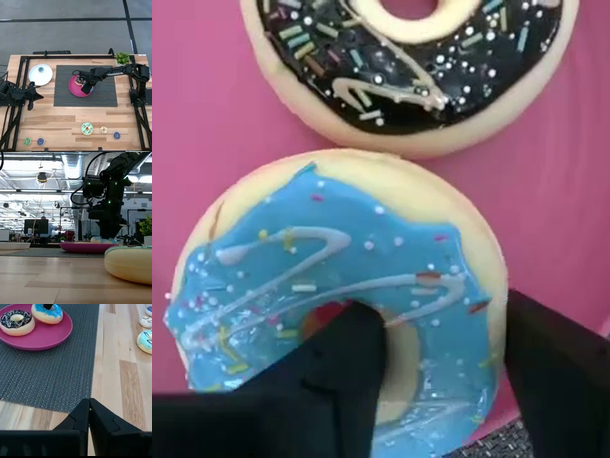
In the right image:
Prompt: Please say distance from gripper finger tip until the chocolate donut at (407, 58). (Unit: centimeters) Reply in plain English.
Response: Measured from the fingertips, the chocolate donut at (407, 58) is 6.1 centimeters away.

